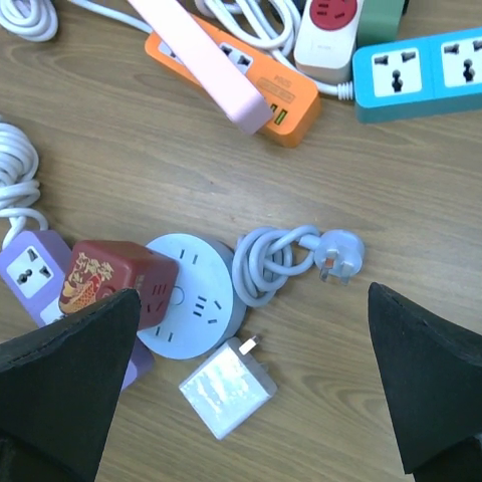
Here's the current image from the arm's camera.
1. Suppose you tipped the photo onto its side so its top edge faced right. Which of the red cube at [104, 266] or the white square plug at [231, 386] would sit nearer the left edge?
the white square plug
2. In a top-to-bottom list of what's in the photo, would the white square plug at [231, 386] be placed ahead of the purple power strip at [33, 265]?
no
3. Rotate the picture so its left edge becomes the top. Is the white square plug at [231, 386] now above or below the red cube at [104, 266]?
below
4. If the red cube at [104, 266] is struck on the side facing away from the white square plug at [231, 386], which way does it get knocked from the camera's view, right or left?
right
